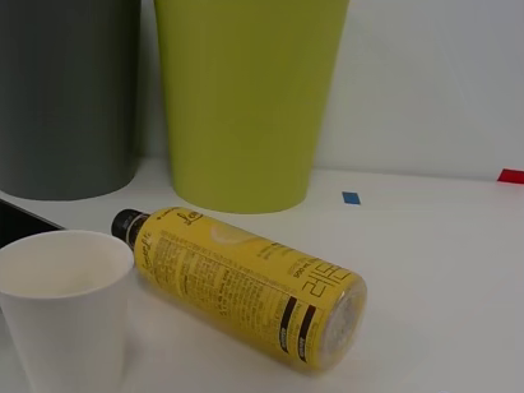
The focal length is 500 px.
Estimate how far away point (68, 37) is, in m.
0.444
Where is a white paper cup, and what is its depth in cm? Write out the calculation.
Location: (65, 311)
Edge pixels: (14, 341), (127, 293)
Size in pixels = sqrt((127 - 14)^2 + (341 - 293)^2) = 123 px
Physical size: about 6.0 cm
Distance = focal length * physical size / size in pixels = 500 * 6.0 / 123 = 24.4 cm
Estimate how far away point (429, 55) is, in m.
0.609
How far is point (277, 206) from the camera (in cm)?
54.3
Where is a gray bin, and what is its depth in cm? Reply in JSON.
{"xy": [49, 70], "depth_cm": 45.5}
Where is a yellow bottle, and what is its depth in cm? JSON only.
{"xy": [284, 303], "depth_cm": 29.5}
